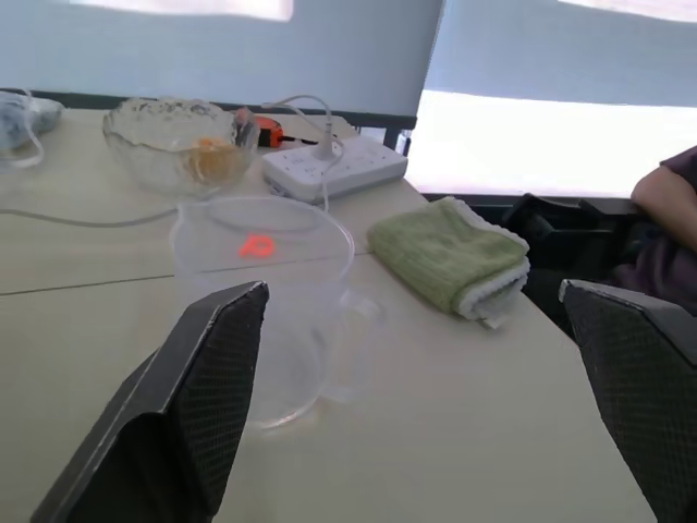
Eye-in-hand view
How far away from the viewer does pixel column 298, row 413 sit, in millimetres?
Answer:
271 millimetres
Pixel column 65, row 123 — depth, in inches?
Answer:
20.8 inches
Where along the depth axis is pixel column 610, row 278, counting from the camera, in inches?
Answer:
33.6 inches
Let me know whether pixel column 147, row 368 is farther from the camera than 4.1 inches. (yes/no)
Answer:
no
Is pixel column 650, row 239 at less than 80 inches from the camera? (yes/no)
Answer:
yes
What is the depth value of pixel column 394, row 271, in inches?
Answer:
16.5 inches
